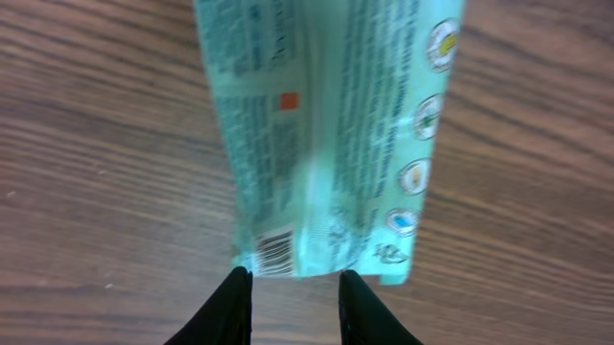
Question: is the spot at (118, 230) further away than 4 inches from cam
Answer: Yes.

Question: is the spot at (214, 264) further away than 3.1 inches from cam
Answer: Yes.

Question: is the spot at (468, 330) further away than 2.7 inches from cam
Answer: Yes.

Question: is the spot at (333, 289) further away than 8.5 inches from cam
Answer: No.

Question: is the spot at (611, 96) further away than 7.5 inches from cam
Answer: No.

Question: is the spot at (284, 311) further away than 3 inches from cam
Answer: Yes.

